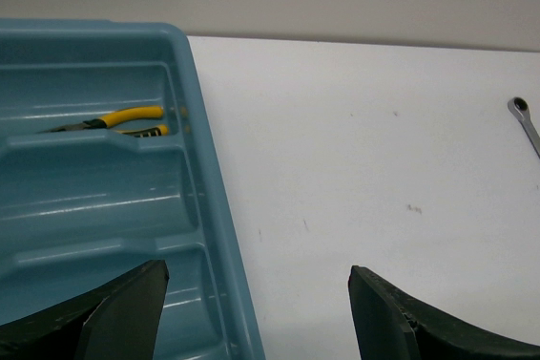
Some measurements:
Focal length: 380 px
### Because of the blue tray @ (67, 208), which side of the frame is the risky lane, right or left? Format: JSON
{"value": "left"}

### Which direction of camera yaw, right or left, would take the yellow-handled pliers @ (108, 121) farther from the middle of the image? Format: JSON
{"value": "right"}

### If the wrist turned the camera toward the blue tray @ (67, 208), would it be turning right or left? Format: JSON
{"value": "left"}

